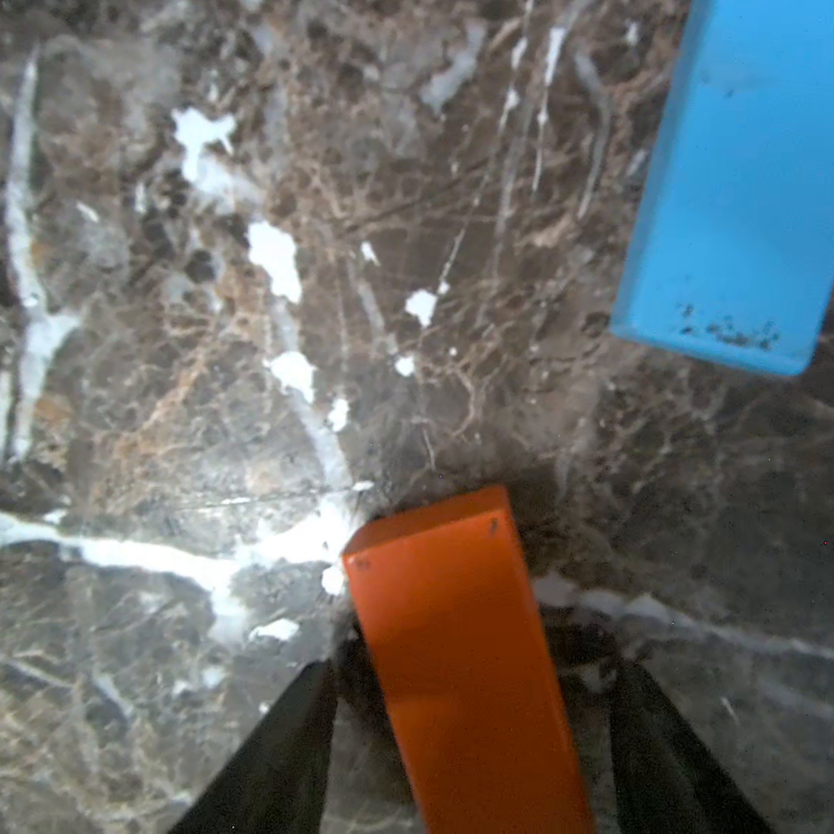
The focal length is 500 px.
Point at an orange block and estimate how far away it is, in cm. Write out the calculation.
Location: (446, 607)
Opposite edges: (386, 701), (549, 657)
Apparent span = sqrt((549 - 386)^2 + (701 - 657)^2) = 169 px
Real span ≈ 2.9 cm
Depth = focal length * real span / apparent span = 500 * 2.9 / 169 = 8.6 cm
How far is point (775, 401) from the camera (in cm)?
9.1
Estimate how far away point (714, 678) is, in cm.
9.8
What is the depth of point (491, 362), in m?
0.093
